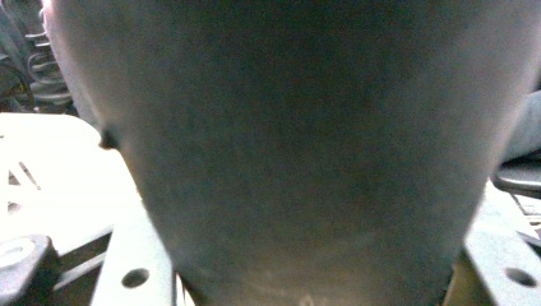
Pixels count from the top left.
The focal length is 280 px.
Q: How far back from the lens is the spot at x=24, y=180? [centimeters] Use a full sentence.
A: Seen from the camera, the spot at x=24, y=180 lies at a depth of 32.5 cm.
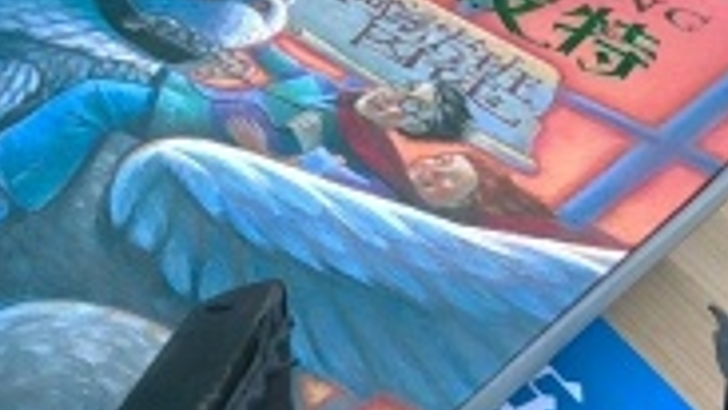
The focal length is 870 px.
Q: How far back from the lens is the spot at x=535, y=1? [centimeters] Use a full sentence.
A: Seen from the camera, the spot at x=535, y=1 lies at a depth of 20.1 cm.
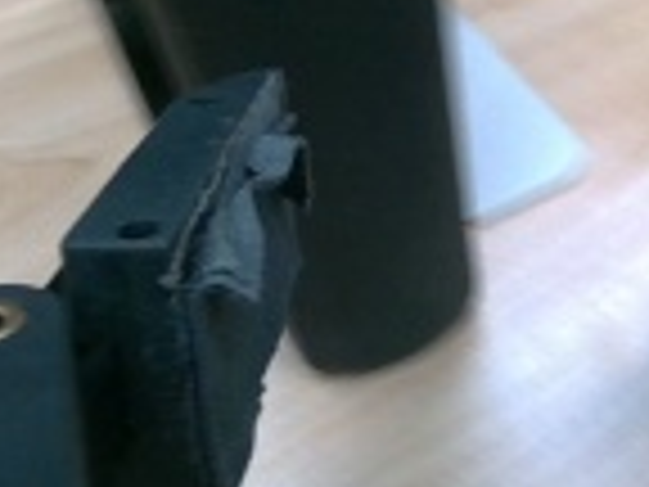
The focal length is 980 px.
Q: How far back from the lens is the spot at x=552, y=394? [centimeters] Use a full sentence.
A: Seen from the camera, the spot at x=552, y=394 lies at a depth of 18.3 cm.
